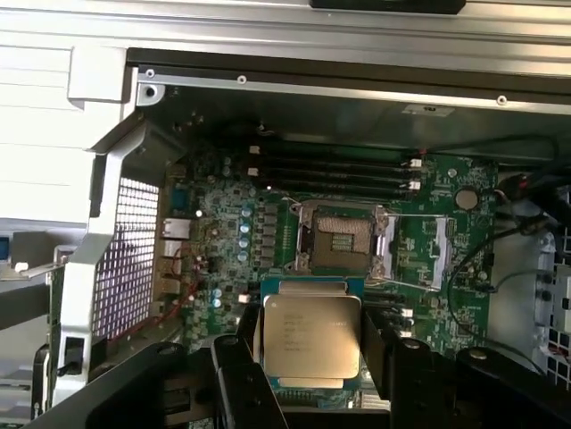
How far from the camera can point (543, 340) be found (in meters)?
0.34

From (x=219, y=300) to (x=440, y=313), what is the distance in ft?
0.69

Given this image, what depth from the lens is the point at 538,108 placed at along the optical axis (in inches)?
7.33

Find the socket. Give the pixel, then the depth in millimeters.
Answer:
(341, 239), 334 millimeters

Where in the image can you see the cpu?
(311,335)

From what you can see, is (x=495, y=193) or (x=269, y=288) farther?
(x=495, y=193)

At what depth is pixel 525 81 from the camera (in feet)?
0.60

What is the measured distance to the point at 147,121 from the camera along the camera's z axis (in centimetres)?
20.9

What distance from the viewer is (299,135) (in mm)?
329

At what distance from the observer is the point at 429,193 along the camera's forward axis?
13.33 inches

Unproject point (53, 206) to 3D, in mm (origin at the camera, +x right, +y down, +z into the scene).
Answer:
(-237, -13, 357)

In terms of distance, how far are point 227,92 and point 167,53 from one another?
0.04 m

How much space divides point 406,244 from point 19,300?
36.1cm

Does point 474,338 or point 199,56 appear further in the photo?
point 474,338

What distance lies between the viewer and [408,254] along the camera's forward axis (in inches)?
13.28

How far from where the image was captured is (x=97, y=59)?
19.1cm

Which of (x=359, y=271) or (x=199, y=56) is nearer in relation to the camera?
(x=199, y=56)

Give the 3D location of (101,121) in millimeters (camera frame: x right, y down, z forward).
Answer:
(-102, -53, 193)

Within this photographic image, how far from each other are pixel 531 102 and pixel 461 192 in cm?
15.5
